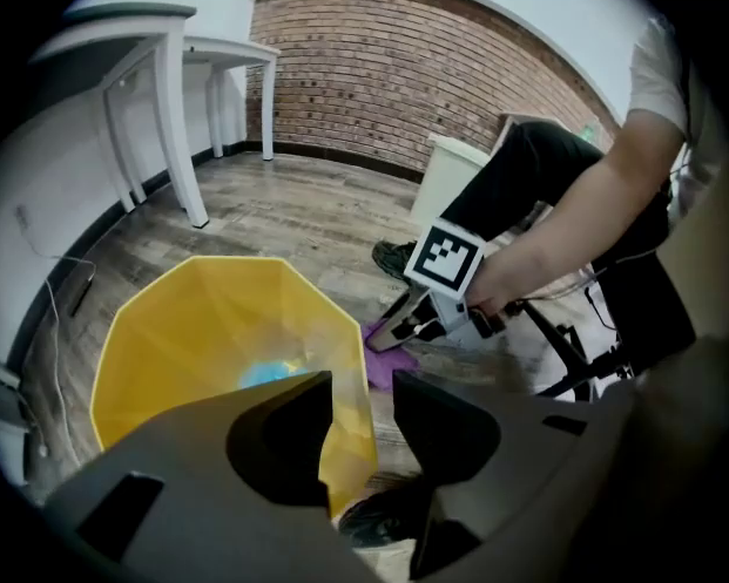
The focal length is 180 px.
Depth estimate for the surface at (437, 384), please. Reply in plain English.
The surface at (437, 384) is at a depth of 7.3 centimetres.

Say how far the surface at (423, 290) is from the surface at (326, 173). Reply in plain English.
From the surface at (423, 290) to the surface at (326, 173) it is 116.2 centimetres.

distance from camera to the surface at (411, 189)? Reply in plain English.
Along the camera's viewing axis, the surface at (411, 189) is 112.9 centimetres out.

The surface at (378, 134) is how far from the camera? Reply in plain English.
The camera sees the surface at (378, 134) at a depth of 99.5 centimetres.

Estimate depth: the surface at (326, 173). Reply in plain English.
The surface at (326, 173) is at a depth of 100.2 centimetres.

